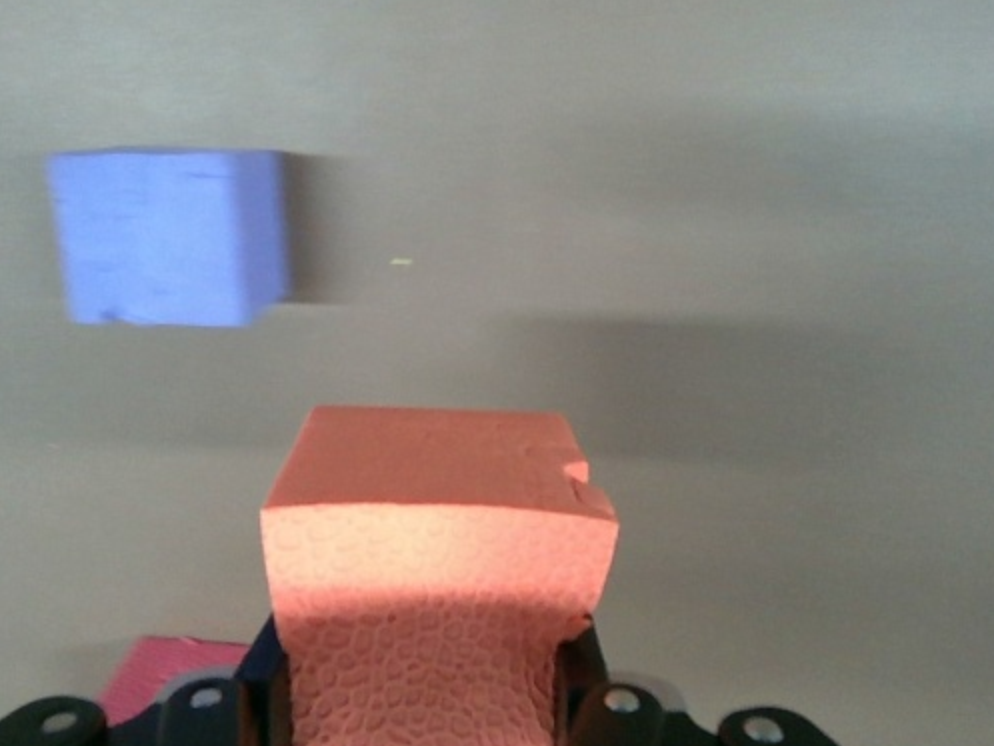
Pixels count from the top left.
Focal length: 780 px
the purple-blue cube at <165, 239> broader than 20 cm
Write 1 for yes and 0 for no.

0

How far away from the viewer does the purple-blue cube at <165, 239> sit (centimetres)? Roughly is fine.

Looks like 26 cm.

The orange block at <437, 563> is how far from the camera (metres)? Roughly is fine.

Depth: 0.13 m.

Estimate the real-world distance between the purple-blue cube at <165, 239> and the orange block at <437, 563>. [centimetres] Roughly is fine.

approx 18 cm

